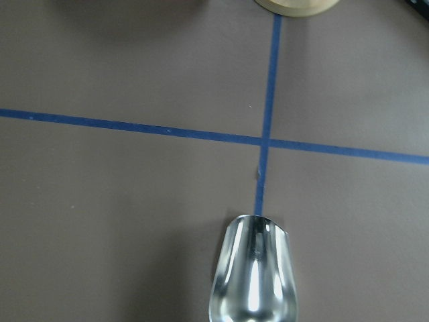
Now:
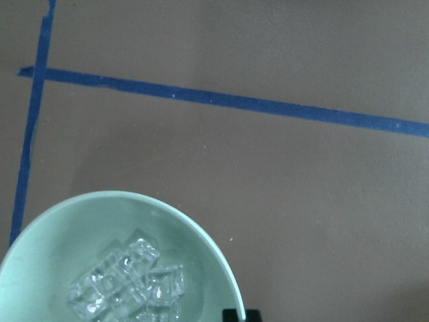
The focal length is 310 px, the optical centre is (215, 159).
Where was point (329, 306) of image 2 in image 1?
[133, 245]
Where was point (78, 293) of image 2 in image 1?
out of view
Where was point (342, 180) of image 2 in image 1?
[138, 165]
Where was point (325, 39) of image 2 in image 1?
[124, 81]
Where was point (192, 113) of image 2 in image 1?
[43, 127]
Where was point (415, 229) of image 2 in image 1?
[182, 193]
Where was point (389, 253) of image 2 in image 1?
[167, 209]
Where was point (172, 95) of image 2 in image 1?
[30, 117]
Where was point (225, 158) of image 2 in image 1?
[65, 155]
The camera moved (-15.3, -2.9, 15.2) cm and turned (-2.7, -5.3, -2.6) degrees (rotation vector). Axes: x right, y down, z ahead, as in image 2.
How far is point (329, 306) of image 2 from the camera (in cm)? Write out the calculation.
Same point in image 1: (133, 245)
Lens distortion: small
Without the rotation = (133, 245) rotated by (2.7, 5.3, 2.6) degrees = (160, 225)
Disparity in x = 160 - 329 = -169 px
Pixels from centre = 160 - 215 = -55 px
Depth = (focal length × move right - pixels from centre × move ahead) / disparity = (310 × (-15.3) - (-55) × 15.2) / (-169) = (-4743 - (-836)) / (-169) = -3907 / (-169) = 23.1 cm
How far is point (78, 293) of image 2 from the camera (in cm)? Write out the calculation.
Same point in image 1: out of view, so can't triangulate
Depth by eye ≈ 19.9 cm
